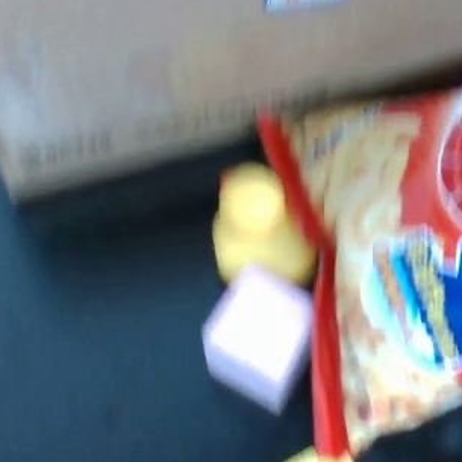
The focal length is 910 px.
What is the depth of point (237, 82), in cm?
41.7
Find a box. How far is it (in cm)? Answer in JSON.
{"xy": [114, 46], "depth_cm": 36.9}
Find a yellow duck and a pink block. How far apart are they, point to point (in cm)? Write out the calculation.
Yellow duck: at (255, 232), depth ~ 41.1 cm
Pink block: at (259, 323), depth ~ 38.4 cm
Difference in the image plane ~ 3.6 cm
Depth difference = 41.1 - 38.4 = 2.7 cm
Distance = sqrt(difference in the image plane**2 + depth difference**2) = sqrt(3.6**2 + 2.7**2) = 4.5 cm
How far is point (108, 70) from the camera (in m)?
0.38
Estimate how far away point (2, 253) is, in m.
0.43
